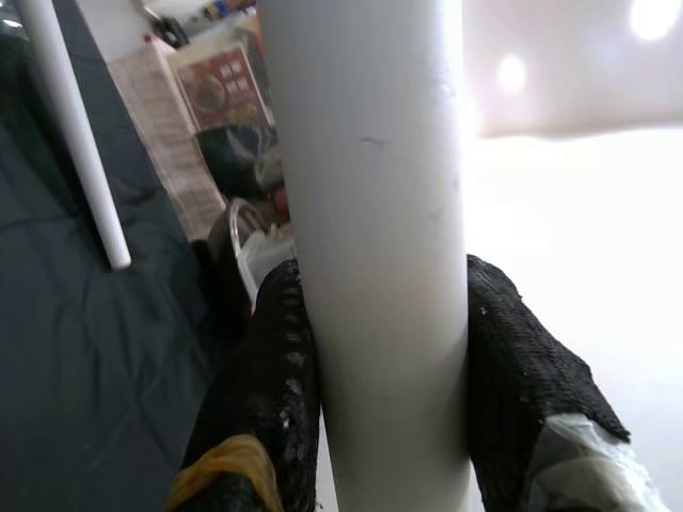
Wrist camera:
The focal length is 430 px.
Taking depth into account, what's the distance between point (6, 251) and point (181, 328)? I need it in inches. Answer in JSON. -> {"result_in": 11.9}
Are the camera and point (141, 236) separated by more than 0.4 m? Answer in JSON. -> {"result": true}
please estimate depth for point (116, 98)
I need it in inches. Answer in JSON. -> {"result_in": 29.2}
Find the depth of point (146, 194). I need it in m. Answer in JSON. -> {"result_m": 0.725}
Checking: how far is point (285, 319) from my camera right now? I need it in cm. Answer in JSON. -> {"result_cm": 7.1}
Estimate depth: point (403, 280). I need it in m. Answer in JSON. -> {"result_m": 0.063}
